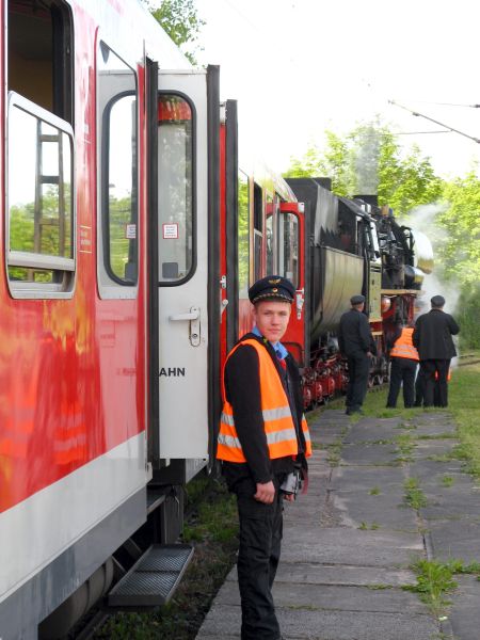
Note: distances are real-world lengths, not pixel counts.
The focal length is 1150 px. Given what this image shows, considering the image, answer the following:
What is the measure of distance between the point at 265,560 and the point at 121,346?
128 centimetres

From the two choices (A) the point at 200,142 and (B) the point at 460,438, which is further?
(B) the point at 460,438

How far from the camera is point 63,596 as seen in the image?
3715 mm

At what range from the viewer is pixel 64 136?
3830 mm

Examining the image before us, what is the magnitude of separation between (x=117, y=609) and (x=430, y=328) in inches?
500

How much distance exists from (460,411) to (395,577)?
9.73m

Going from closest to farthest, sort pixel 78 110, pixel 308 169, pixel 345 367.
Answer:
pixel 78 110, pixel 345 367, pixel 308 169

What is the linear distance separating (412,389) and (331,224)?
403 cm

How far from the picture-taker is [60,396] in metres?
3.68

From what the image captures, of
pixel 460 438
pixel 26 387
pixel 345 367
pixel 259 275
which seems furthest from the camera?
pixel 345 367

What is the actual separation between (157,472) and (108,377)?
1467 millimetres

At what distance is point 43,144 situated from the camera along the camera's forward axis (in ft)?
11.8

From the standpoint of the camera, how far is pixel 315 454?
11812 mm

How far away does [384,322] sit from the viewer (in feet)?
84.9

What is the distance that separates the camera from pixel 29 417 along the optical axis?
3.33 meters

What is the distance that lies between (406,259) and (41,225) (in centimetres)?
2591

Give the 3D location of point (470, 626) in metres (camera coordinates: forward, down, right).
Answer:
(5.65, 1.51, 1.13)

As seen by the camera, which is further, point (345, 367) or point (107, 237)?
point (345, 367)

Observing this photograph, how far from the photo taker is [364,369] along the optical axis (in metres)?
16.7

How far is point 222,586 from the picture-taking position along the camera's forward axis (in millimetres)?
6371

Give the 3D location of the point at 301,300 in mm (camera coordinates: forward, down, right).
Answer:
(12773, -219, 680)

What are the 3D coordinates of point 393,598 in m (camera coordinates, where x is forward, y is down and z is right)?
(6.16, 1.49, 0.82)

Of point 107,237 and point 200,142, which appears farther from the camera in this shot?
point 200,142
